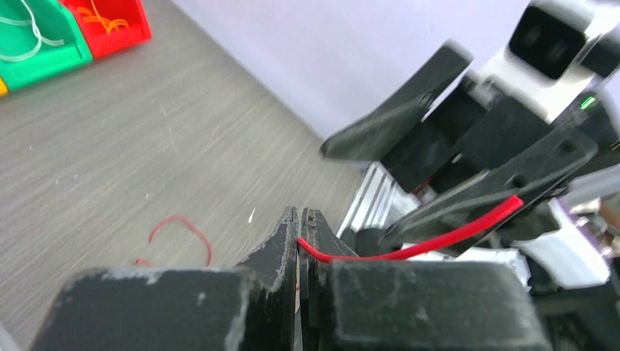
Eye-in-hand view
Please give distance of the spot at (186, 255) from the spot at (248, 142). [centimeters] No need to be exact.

roughly 25 centimeters

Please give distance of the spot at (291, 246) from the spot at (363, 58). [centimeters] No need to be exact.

roughly 61 centimeters

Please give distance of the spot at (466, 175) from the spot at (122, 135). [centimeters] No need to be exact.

roughly 48 centimeters

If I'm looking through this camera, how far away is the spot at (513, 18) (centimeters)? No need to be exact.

roughly 50 centimeters

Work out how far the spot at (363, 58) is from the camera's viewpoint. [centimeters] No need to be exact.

roughly 63 centimeters

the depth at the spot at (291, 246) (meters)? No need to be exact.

roughly 0.10 meters

